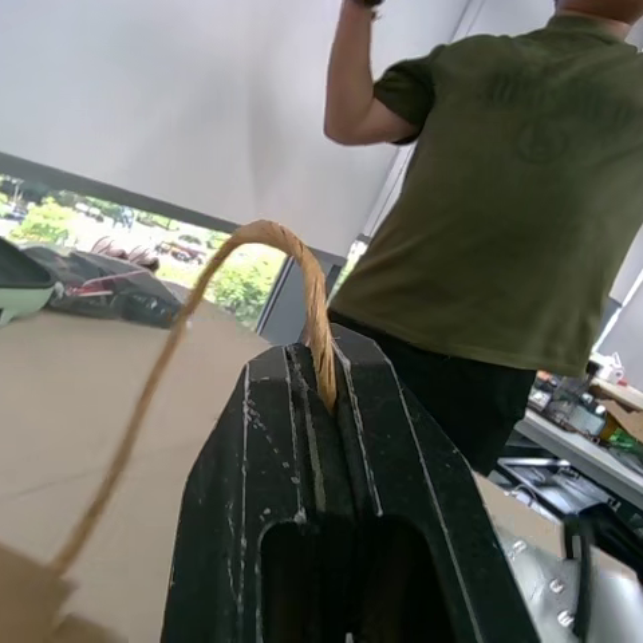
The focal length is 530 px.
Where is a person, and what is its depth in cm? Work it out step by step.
Position in the image: (525, 215)
Edge pixels: (505, 35), (505, 444)
Size in the image = 444 − 35 = 409 px
Actual size ≈ 70.9 cm
Distance from the camera = focal length × actual size / size in the image = 530 × 70.9 / 409 = 91.9 cm
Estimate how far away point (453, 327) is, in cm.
91.1
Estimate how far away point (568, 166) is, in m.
0.851
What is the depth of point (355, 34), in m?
0.875
